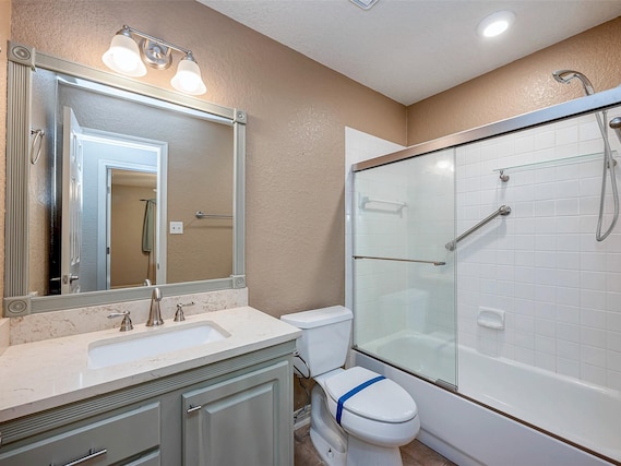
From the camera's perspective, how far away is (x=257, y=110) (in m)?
1.66

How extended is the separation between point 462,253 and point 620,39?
1488mm

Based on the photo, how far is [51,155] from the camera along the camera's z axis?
1116 millimetres

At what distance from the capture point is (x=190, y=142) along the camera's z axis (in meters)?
1.47

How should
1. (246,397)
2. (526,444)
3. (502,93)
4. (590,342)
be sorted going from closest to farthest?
(246,397) → (526,444) → (590,342) → (502,93)

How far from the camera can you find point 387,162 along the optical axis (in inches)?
78.0

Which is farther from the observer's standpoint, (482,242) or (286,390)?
(482,242)

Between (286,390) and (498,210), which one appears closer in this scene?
(286,390)

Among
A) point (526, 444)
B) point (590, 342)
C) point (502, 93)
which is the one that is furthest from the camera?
point (502, 93)

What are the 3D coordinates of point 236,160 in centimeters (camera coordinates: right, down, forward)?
(-41, -40, 156)

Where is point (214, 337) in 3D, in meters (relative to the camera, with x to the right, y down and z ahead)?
(-0.43, 0.47, 1.26)

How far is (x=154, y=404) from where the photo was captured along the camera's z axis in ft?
2.81

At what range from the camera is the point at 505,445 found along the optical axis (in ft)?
4.33

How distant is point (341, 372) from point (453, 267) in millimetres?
952

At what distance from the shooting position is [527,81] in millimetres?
1851

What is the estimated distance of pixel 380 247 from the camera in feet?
6.96

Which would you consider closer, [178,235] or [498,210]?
[178,235]

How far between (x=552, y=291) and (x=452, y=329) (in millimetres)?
684

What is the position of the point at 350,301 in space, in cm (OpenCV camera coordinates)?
(31, 53, 214)

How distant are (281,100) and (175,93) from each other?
2.07 feet

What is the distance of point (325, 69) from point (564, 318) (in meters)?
2.27

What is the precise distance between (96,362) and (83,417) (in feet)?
1.05

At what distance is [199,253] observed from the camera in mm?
1477
